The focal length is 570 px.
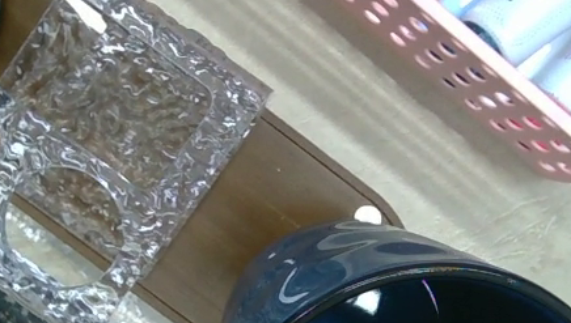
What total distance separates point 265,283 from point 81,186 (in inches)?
2.61

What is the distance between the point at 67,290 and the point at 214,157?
2.37 inches

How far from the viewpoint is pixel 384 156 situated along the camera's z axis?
28.3cm

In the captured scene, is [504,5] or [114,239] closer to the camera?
[114,239]

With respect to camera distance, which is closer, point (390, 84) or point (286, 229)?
point (286, 229)

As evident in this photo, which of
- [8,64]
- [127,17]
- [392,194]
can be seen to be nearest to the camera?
[127,17]

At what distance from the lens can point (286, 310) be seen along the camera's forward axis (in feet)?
0.371

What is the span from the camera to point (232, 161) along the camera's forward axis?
0.816ft

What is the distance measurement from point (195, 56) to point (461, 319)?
0.110 meters

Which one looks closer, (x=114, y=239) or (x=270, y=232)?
(x=114, y=239)

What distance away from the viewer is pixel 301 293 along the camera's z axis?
0.381 feet

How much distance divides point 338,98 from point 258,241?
0.081 m

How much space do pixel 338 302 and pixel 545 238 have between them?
0.216m

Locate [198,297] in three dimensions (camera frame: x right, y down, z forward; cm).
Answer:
(-4.0, 6.2, 25.1)

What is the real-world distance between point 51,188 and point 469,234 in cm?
20.2

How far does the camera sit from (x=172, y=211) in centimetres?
16.7

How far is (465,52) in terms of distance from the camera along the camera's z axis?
20.7 cm

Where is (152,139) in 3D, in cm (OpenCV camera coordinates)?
(-5.8, -0.9, 24.4)

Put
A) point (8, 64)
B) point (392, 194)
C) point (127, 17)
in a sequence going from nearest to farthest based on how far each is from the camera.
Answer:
point (127, 17), point (8, 64), point (392, 194)

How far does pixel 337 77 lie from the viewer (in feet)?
0.923

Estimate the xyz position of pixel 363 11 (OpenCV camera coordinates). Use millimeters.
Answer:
(33, -64, 255)

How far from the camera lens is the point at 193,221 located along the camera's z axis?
248 mm

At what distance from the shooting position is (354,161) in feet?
0.924
